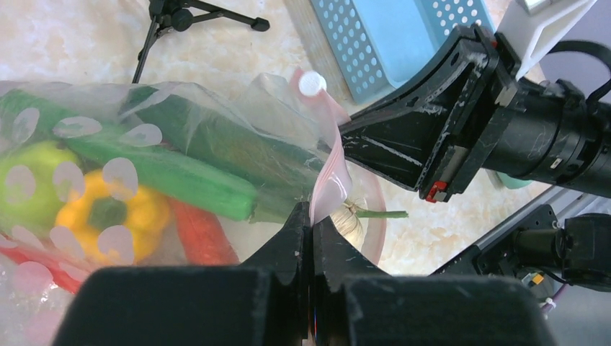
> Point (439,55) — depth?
19.7 cm
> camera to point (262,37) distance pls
38.0 cm
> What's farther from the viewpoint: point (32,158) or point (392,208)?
Point (392,208)
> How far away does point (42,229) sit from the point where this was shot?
20.2 cm
